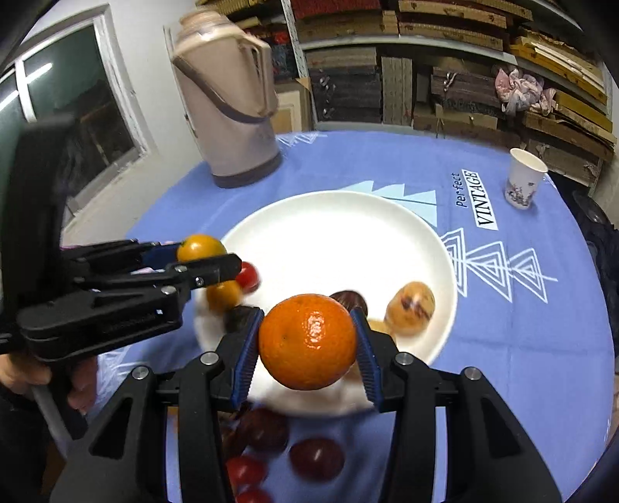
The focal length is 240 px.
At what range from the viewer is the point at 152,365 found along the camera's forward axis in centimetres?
21.4

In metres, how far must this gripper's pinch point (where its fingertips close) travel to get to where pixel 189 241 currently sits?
0.099

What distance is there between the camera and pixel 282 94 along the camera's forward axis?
1109mm

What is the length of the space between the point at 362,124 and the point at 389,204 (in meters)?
1.160

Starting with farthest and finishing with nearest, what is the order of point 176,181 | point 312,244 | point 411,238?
point 176,181, point 312,244, point 411,238

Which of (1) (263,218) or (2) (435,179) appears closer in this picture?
(1) (263,218)

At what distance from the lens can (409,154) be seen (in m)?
0.419

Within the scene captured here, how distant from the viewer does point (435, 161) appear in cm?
38.7

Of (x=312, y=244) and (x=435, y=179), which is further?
(x=435, y=179)

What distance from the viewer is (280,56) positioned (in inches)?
40.66

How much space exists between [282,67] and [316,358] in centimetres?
152.9

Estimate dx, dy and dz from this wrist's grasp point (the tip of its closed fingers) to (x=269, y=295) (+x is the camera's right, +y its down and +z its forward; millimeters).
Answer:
(-40, 6, 123)

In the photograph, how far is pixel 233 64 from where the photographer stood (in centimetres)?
29.2

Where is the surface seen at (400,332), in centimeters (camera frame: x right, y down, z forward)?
(7.6, 6.2, 17.4)

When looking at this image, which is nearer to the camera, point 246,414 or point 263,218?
point 246,414

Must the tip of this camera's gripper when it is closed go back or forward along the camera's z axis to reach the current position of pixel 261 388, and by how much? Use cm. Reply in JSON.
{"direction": "forward", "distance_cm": 3.7}

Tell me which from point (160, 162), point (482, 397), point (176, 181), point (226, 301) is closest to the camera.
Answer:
point (482, 397)

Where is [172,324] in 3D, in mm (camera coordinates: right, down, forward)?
(-58, 30, 88)

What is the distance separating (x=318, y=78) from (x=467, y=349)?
139.1 cm

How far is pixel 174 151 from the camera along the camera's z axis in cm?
121.5

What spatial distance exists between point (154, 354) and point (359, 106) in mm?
1376

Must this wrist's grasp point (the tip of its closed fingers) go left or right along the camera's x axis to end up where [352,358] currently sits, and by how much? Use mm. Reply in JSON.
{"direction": "right", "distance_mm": 19}

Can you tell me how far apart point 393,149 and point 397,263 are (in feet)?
1.034

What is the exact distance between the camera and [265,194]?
406mm

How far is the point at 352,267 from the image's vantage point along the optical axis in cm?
25.7

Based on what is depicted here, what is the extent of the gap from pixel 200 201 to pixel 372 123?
44.20 inches

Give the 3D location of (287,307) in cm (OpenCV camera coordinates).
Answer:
(-0.8, 2.3, 10.3)
